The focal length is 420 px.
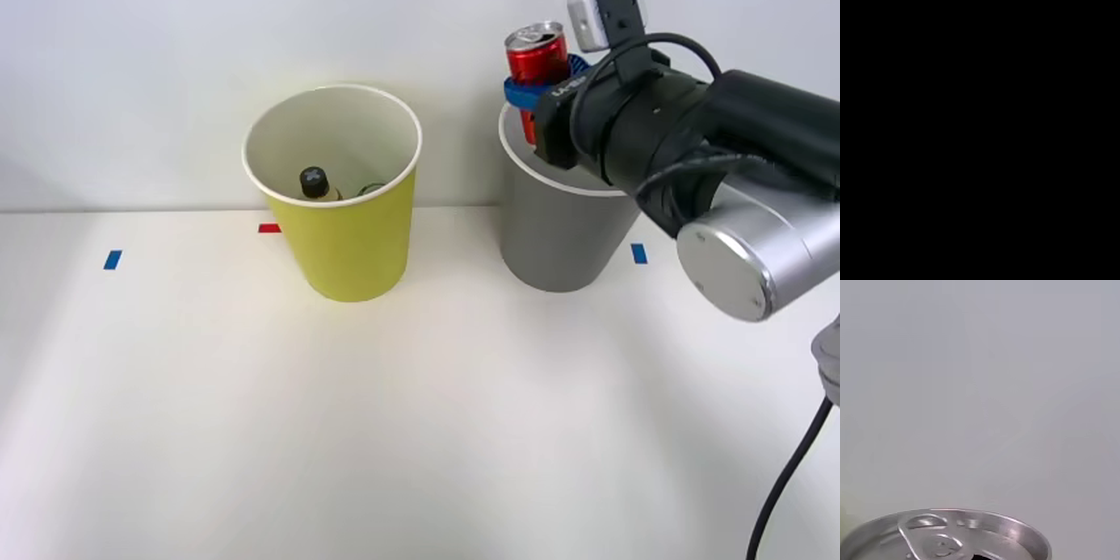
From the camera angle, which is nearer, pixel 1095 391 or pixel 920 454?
pixel 1095 391

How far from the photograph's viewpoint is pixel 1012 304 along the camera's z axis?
10.31 inches

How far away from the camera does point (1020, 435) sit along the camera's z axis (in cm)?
27.4

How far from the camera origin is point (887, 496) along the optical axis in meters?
0.30

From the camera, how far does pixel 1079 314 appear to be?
254 millimetres

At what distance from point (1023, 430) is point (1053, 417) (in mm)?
21

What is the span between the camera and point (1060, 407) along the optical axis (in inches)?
10.38

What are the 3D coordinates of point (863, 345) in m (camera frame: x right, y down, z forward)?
(-0.080, -0.050, 0.292)

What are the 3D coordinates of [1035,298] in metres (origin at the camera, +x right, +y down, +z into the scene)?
(0.031, -0.068, 0.259)

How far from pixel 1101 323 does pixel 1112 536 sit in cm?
13.1

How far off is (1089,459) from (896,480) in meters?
0.13

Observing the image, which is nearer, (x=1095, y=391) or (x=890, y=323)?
(x=1095, y=391)

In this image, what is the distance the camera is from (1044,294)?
256mm

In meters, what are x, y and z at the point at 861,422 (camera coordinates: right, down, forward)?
(-0.087, 0.002, 0.304)

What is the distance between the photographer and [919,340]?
0.28 metres

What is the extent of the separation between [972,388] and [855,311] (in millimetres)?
95

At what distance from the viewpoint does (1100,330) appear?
0.25 m

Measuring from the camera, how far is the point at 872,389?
29.7 cm

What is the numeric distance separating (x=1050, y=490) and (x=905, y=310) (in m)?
0.15

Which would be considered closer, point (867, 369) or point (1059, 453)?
point (1059, 453)

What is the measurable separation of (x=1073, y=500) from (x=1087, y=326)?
0.10 metres
